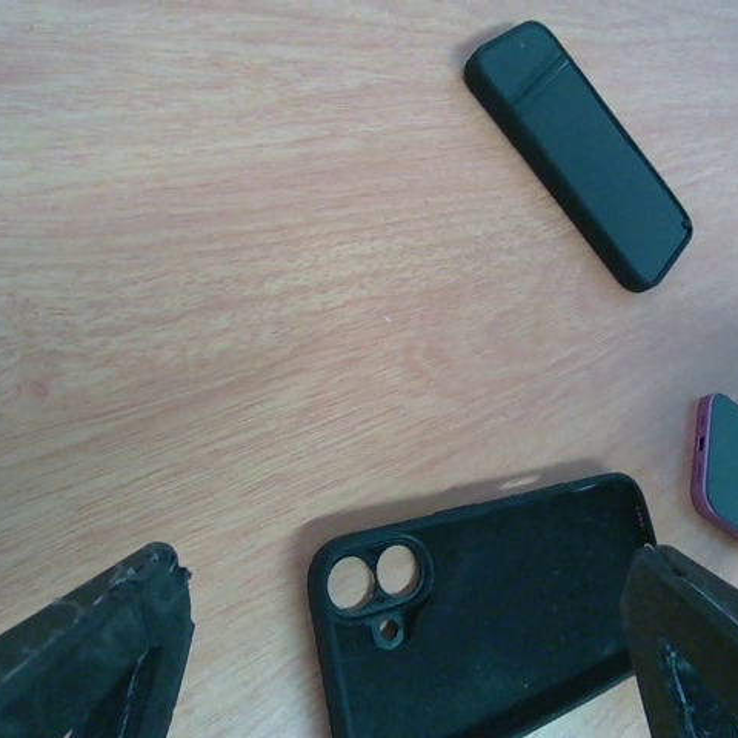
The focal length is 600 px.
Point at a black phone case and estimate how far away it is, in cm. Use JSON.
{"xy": [521, 76], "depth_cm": 31.3}
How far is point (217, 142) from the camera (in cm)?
22.3
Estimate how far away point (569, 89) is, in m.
0.33
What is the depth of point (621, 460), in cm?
28.0
